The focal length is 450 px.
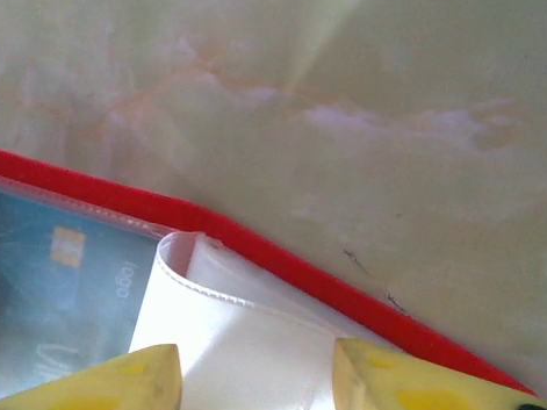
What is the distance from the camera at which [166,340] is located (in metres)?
0.109

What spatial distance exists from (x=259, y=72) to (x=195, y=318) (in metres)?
0.059

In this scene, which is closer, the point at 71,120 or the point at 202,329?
the point at 202,329

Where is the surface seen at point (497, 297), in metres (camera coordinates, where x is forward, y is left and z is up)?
(0.093, -0.044, -0.018)

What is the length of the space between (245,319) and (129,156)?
6.0 cm

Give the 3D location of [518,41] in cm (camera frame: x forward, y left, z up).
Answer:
(8.2, -4.4, 3.0)

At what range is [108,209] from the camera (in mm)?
111

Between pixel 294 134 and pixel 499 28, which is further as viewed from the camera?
pixel 294 134

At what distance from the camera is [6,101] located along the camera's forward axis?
0.491 ft

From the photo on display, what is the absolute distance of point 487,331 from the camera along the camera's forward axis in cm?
9.5

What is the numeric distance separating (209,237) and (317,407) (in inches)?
1.85

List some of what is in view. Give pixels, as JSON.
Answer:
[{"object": "clear leaf", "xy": [245, 337]}]

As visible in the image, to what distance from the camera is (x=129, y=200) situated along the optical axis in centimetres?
11.2

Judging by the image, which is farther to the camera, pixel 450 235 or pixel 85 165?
pixel 85 165

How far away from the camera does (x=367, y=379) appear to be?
2.94 inches

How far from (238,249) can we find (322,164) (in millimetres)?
31

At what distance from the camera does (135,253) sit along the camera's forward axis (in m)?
0.114

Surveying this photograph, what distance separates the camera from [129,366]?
80mm
